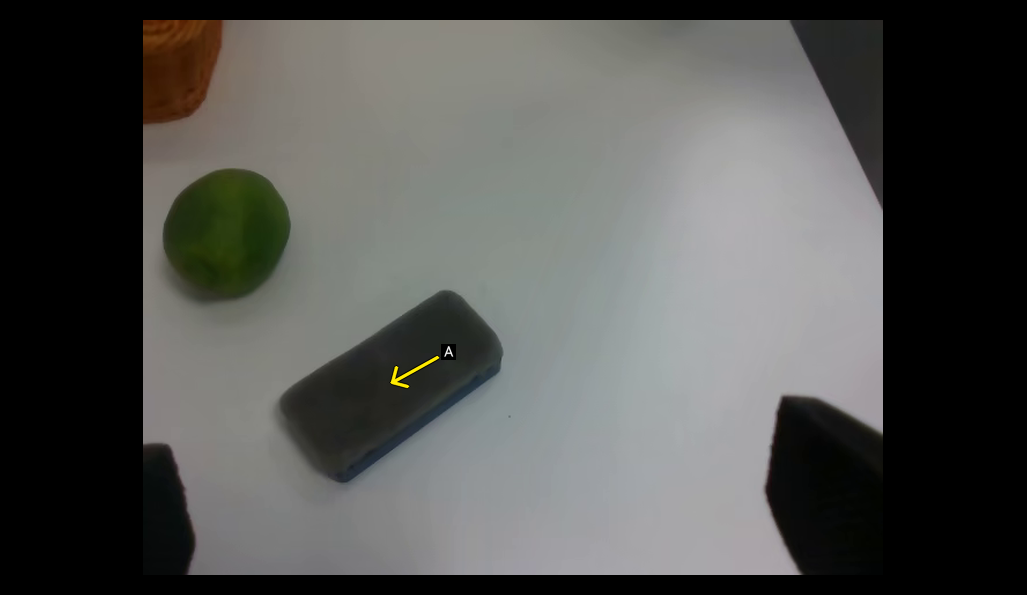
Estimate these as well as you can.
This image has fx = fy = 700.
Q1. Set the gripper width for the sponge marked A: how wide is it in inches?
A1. It measures about 1.9 in.

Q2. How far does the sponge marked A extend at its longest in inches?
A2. My estimate is 3.9 in.

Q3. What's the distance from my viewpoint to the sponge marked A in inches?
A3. Around 12.3 in.

